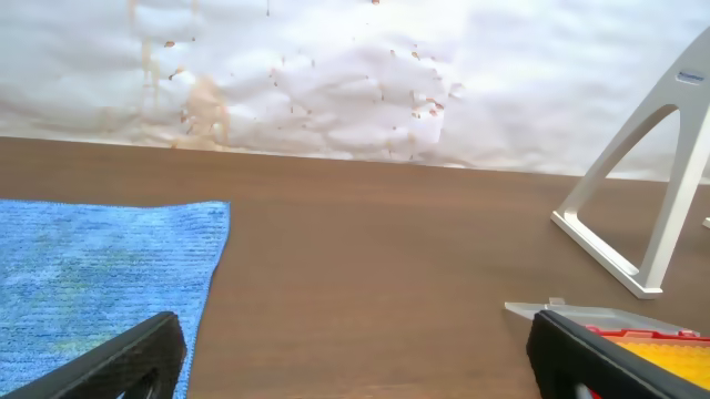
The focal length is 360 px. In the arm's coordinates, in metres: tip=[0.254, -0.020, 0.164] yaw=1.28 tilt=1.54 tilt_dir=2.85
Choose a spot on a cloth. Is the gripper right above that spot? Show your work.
Cloth: pixel (100, 276)
Going straight down, the gripper lands: below the image
Offset right in the image: about -0.209 m
Offset up in the image: about 0.164 m
Image right, in the arm's axes = (cos(yaw), sin(yaw)) = (cos(1.28), sin(1.28)) = (0.287, 0.958)
Image up, in the arm's axes = (-sin(yaw), cos(yaw)) = (-0.958, 0.287)
Move = offset right * image right + offset up * image up = -0.209 * (0.287, 0.958) + 0.164 * (-0.958, 0.287) = (-0.217, -0.153) m
New position = tip + move = (0.254, -0.020) + (-0.217, -0.153) = (0.037, -0.173) m
Length of the move = sqrt((-0.217)^2 + (-0.153)^2) = 0.266 m
Lined up (within 0.02 m)? 0.266 >= 0.02, so no
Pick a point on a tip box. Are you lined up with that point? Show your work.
Tip box: pixel (656, 346)
Going straight down, the gripper lands: below the image
Offset right in the image: about 0.233 m
Offset up in the image: about 0.123 m
Image right, in the arm's axes = (cos(yaw), sin(yaw)) = (cos(1.28), sin(1.28)) = (0.287, 0.958)
Image up, in the arm's axes = (-sin(yaw), cos(yaw)) = (-0.958, 0.287)
Move = offset right * image right + offset up * image up = 0.233 * (0.287, 0.958) + 0.123 * (-0.958, 0.287) = (-0.051, 0.259) m
New position = tip + move = (0.254, -0.020) + (-0.051, 0.259) = (0.203, 0.239) m
Length of the move = sqrt((-0.051)^2 + 0.259^2) = 0.264 m
Lined up (within 0.02 m)? 0.264 >= 0.02, so no
